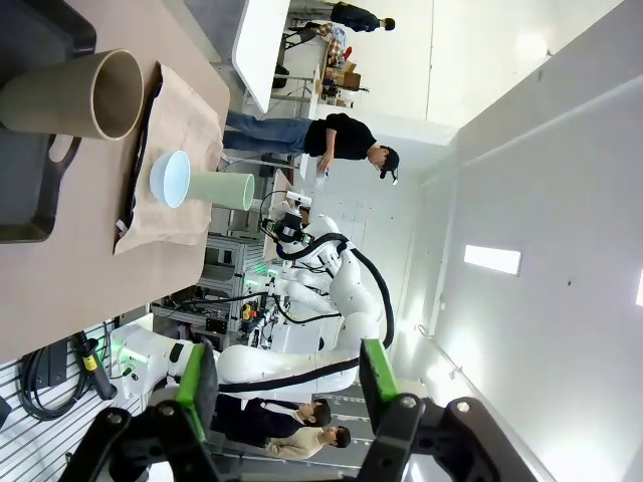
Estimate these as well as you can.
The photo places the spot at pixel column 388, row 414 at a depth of 9 cm.
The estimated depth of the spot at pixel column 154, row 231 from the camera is 69 cm.
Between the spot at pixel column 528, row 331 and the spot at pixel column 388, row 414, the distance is 281 cm.
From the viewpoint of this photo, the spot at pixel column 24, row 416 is 48 cm away.
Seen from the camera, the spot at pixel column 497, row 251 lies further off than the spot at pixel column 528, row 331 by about 67 cm.
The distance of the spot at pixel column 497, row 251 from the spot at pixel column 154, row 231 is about 306 cm.
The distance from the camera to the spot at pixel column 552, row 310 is 212 cm.
